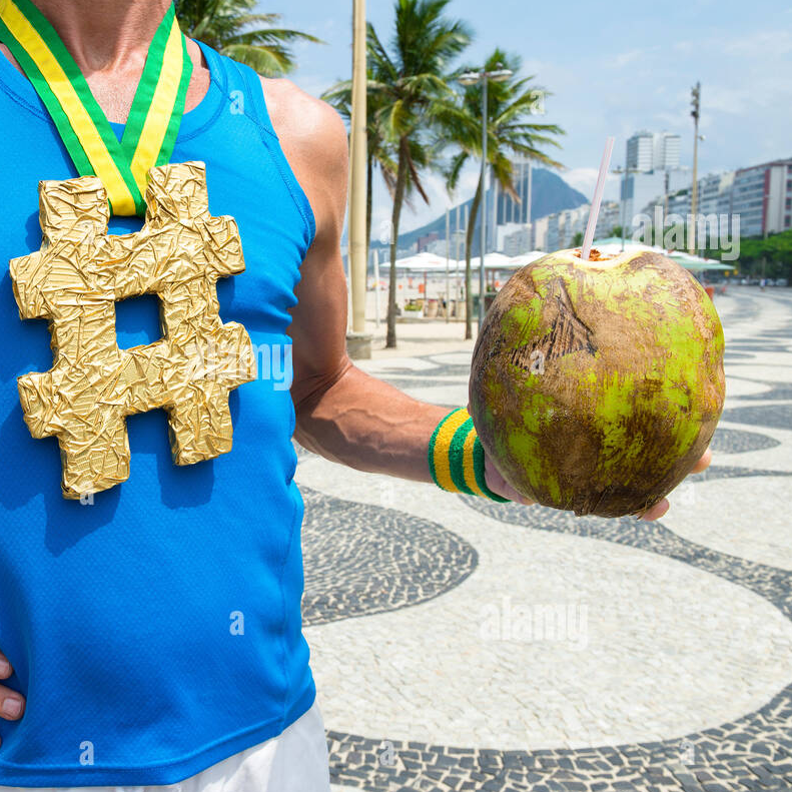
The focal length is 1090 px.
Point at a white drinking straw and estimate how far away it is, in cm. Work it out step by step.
Pixel: (597, 198)
Edges: (584, 259), (611, 136)
Size in pixels = sqrt((611 - 584)^2 + (259 - 136)^2) = 126 px
Real size ≈ 8.1 cm
Depth = focal length * real size / size in pixels = 1090 * 8.1 / 126 = 70.1 cm
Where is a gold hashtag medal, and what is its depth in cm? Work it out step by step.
Pixel: (90, 323)
Edges: (119, 482), (150, 170)
Size in pixels = sqrt((150 - 119)^2 + (482 - 170)^2) = 314 px
Real size ≈ 19.4 cm
Depth = focal length * real size / size in pixels = 1090 * 19.4 / 314 = 67.3 cm
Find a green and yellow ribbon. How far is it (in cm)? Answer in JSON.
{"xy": [81, 101], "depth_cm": 69.6}
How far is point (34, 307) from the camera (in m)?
0.646
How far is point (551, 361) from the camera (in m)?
0.724
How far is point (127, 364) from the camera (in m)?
0.675
